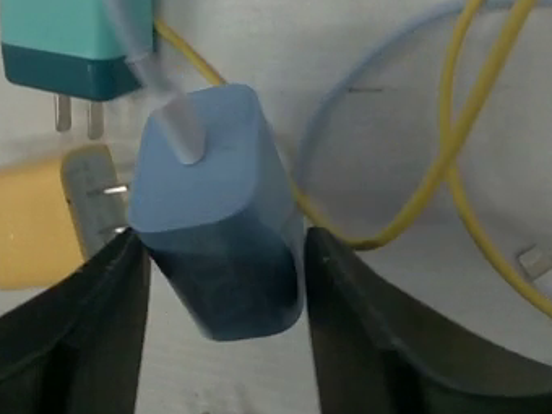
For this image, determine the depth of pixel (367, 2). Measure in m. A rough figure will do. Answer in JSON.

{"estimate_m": 0.17}

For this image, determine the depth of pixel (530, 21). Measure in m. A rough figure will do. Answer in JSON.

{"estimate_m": 0.15}

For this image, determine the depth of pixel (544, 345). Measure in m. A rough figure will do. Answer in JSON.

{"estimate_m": 0.17}

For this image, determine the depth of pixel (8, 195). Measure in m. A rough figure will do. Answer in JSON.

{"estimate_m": 0.19}

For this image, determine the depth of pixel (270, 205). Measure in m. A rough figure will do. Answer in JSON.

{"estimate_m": 0.13}

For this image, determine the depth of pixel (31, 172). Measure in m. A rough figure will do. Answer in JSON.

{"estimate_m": 0.19}

